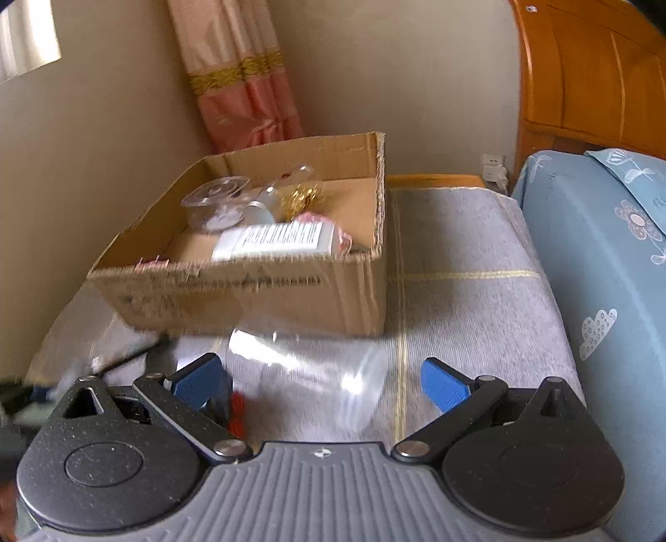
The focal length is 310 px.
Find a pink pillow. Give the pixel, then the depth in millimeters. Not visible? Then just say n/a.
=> n/a
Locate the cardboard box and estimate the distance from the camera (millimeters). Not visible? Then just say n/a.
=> (258, 292), 199 millimeters
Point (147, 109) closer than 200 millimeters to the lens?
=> no
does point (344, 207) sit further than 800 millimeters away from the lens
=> no
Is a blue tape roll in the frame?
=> no
